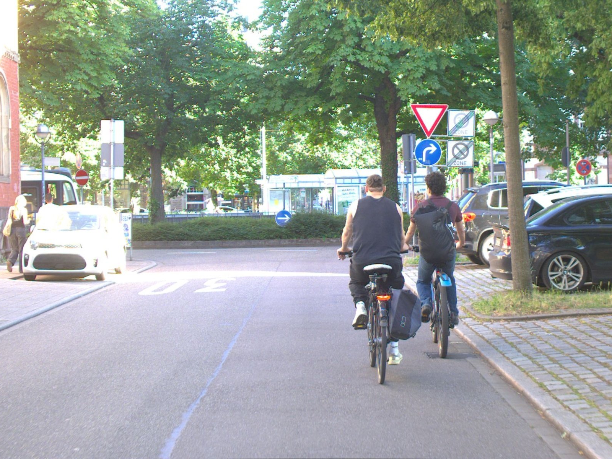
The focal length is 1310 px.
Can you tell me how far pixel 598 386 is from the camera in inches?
405

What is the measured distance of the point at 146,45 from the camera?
47.1 meters

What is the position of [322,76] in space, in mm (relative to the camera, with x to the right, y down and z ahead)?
(601, -5462, 47031)

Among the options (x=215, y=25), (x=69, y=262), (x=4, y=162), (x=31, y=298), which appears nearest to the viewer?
(x=31, y=298)

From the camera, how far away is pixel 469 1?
54.5ft

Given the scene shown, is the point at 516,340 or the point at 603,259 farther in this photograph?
the point at 603,259

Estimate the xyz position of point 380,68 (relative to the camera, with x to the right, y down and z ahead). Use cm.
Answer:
(290, -623, 5105)

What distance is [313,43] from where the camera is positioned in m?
43.1

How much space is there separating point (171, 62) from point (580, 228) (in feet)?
95.3

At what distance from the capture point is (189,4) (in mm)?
45577

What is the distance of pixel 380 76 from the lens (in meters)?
45.2

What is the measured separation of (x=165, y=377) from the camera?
11.3 meters

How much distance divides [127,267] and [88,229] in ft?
6.49

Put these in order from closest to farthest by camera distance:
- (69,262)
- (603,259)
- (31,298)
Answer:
(603,259) → (31,298) → (69,262)

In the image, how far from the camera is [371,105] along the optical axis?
4653cm

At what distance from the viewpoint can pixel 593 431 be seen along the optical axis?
853 cm

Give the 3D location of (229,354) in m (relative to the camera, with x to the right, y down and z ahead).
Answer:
(-0.76, 1.22, 12.98)

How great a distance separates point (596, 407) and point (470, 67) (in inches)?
1431

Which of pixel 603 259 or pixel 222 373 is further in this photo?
pixel 603 259

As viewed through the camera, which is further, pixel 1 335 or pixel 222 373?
pixel 1 335

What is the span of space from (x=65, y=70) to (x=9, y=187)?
797 cm

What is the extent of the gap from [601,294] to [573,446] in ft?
28.2

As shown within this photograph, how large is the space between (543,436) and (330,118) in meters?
41.3
